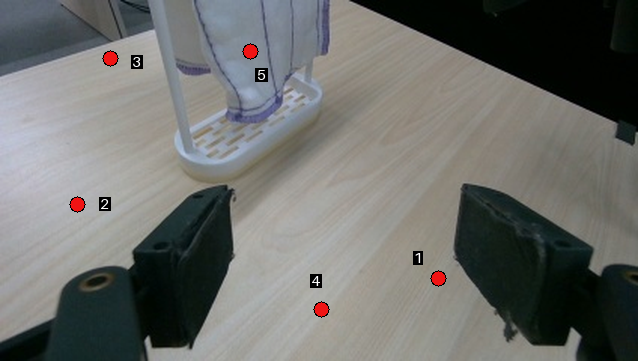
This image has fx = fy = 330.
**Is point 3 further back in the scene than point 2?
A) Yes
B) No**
A

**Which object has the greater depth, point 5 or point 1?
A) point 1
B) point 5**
A

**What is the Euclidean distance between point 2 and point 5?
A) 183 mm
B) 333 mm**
A

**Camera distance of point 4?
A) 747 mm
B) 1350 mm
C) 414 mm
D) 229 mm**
D

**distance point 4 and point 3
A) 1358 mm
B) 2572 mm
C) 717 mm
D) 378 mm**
D

